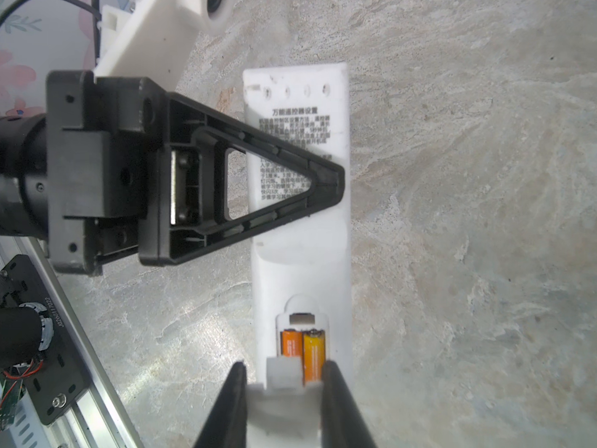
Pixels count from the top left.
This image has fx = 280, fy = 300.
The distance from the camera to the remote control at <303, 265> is 132 millimetres.
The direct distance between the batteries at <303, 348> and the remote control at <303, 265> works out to 37 millimetres.
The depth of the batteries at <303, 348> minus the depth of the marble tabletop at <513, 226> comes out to -150 millimetres.
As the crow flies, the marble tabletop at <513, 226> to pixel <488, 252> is 33 millimetres.
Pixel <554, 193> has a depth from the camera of 285 millimetres.
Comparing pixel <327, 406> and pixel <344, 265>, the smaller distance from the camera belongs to pixel <327, 406>.
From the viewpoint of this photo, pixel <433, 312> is 284 millimetres away.
